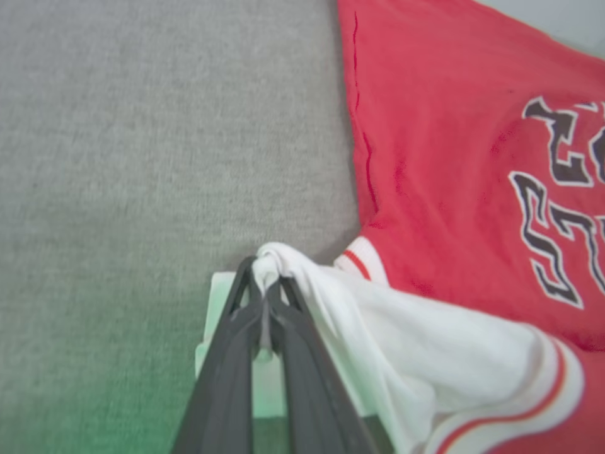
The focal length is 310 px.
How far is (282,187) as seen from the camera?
0.14 meters

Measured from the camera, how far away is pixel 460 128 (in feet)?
0.56

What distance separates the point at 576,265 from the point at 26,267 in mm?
237

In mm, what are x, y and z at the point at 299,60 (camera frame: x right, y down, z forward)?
(-2, -101, 184)

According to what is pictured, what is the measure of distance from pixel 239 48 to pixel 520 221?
0.18m

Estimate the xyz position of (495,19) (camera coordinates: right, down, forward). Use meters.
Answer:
(0.144, -0.155, 0.236)

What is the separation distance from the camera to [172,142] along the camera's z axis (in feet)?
0.43

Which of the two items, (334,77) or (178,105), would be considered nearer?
(178,105)

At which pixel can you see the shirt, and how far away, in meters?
(462, 190), 0.154 meters

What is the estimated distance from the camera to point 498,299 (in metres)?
0.14

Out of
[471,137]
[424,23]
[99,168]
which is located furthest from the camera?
[424,23]

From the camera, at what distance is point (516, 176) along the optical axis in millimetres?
171

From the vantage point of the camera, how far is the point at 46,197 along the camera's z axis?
10.6 cm

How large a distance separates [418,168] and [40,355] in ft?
0.55

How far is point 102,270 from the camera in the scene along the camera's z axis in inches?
4.03

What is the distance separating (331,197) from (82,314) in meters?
0.11

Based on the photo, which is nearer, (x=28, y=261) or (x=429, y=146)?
(x=28, y=261)

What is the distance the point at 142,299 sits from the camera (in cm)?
10.3
